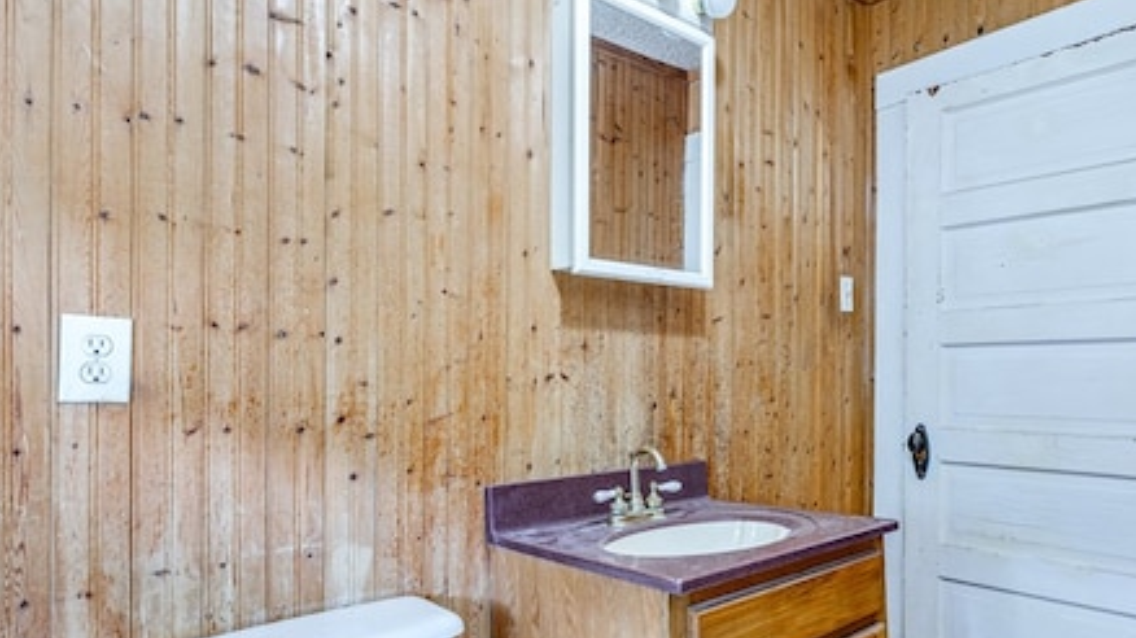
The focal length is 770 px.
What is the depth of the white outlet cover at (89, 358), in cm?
112.5
